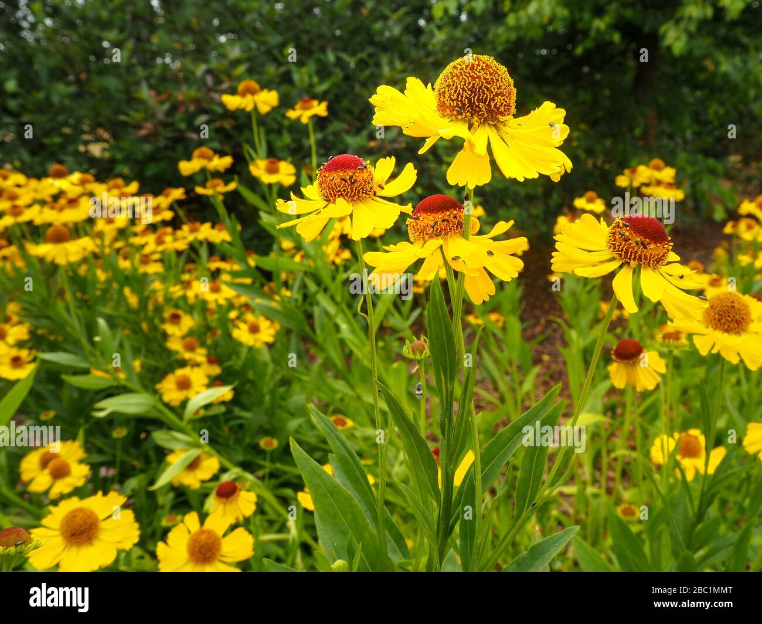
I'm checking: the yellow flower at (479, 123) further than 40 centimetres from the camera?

no

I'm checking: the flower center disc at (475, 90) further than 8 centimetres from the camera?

yes

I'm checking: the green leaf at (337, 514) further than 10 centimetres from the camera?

yes

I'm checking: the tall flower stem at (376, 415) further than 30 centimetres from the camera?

no

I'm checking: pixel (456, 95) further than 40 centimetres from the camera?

no

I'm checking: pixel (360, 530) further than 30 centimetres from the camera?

no

